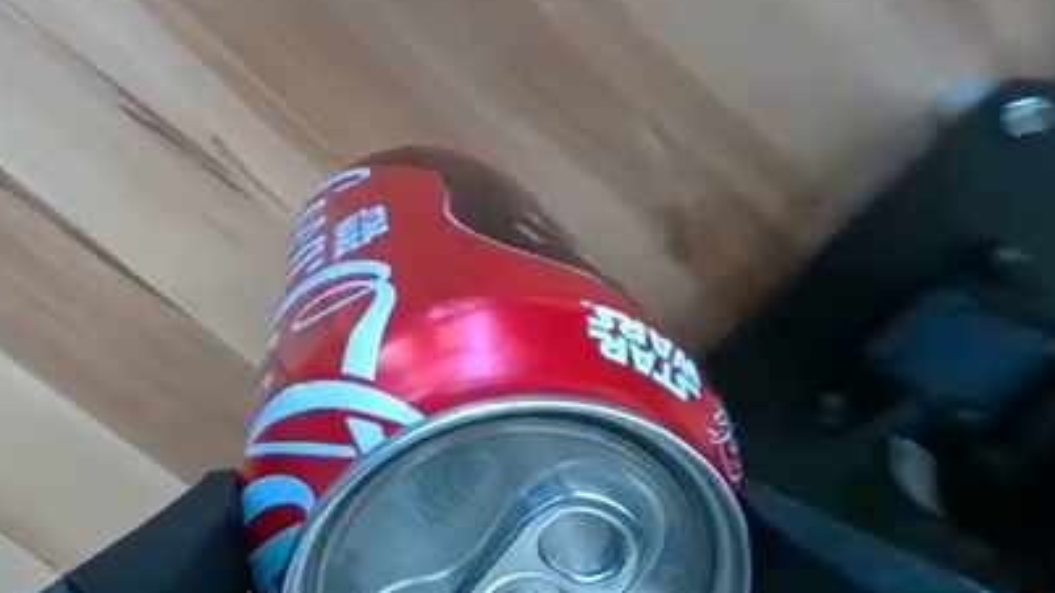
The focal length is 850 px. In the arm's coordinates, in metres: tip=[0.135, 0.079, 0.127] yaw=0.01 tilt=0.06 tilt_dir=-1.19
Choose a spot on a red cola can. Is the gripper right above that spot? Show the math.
Red cola can: pixel (476, 528)
Going straight down, the gripper lands at: (511, 513)
Gap right in the image: about -0.006 m
Gap up in the image: about 0.009 m
Image right, in the arm's axes = (cos(yaw), sin(yaw)) = (cos(0.01), sin(0.01)) = (1.000, 0.010)
Image up, in the arm's axes = (-sin(yaw), cos(yaw)) = (-0.010, 1.000)
Move = gap right * image right + gap up * image up = -0.006 * (1.000, 0.010) + 0.009 * (-0.010, 1.000) = (-0.006, 0.009) m
New position = tip + move = (0.135, 0.079) + (-0.006, 0.009) = (0.129, 0.088) m
Distance to move = sqrt((-0.006)^2 + 0.009^2) = 0.011 m
Lined up (within 0.02 m)? 0.011 < 0.02, so yes
